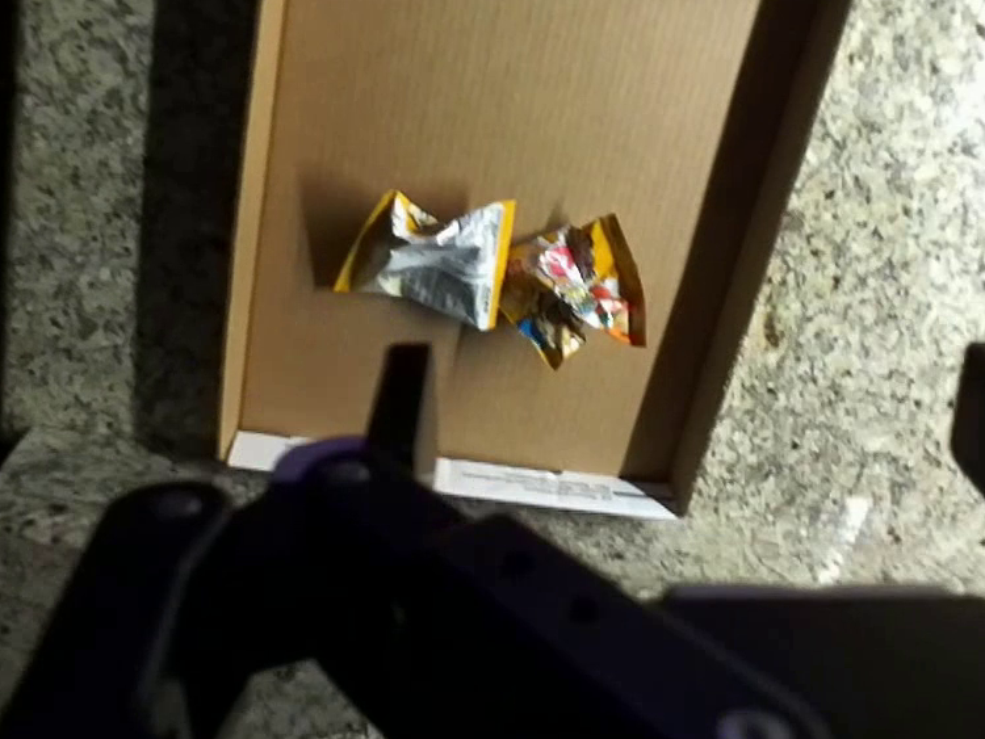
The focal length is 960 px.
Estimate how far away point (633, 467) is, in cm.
70.1
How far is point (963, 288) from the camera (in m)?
0.665
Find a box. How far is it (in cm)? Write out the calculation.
Location: (548, 34)
Edges: (246, 133), (769, 250)
Size in the image = sqrt((769 - 246)^2 + (250 - 133)^2) = 536 px
True size: about 33.9 cm
Distance from the camera = focal length * true size / size in the image = 960 * 33.9 / 536 = 60.7 cm
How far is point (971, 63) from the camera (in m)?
0.605
